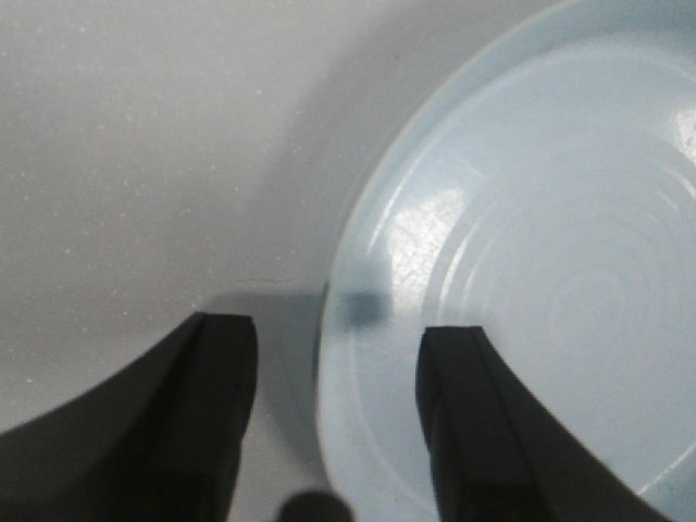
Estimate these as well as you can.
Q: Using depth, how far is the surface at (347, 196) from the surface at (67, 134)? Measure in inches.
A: about 2.6 in
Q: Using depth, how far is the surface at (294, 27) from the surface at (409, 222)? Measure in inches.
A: about 2.2 in
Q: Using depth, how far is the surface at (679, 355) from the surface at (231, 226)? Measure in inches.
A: about 6.1 in
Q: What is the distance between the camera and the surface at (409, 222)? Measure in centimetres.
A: about 14.2 cm
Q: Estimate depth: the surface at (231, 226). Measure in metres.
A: about 0.132 m
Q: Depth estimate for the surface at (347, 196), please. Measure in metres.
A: about 0.137 m
